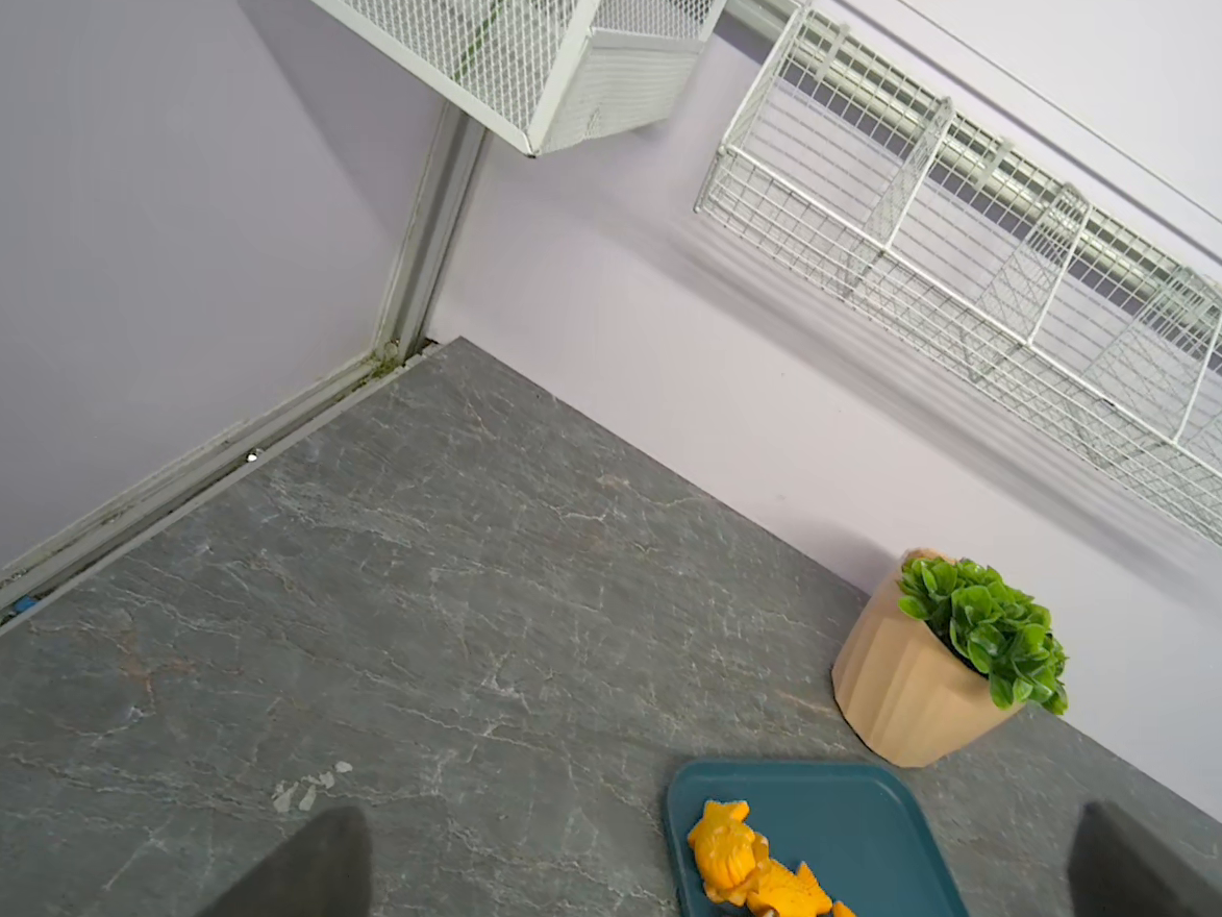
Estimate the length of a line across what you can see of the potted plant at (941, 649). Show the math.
Actual span: about 17.3 cm
Endpoints: (834, 690), (1047, 610)
Span in the image = sqrt((1047 - 834)^2 + (690 - 610)^2) = 228 px
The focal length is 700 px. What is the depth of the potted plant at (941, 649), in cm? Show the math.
Depth = focal length * actual span / span in the image = 700 * 17.3 / 228 = 53.1 cm
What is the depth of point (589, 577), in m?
0.545
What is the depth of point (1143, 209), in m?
0.530
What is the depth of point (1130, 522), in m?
0.657
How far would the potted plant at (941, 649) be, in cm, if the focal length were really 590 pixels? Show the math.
Depth = focal length * actual span / span in the image = 590 * 17.3 / 228 = 44.8 cm
